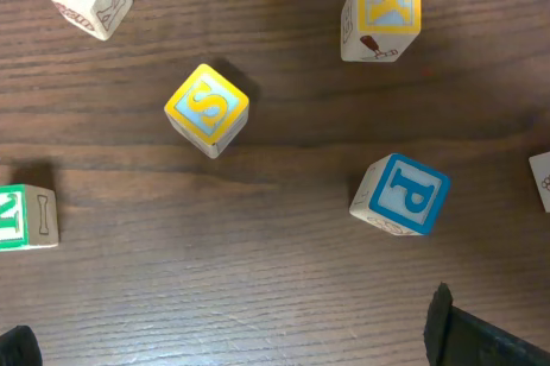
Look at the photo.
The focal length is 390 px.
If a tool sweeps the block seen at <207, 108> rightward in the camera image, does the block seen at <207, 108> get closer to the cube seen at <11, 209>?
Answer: no
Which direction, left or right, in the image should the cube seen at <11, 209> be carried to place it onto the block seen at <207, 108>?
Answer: right
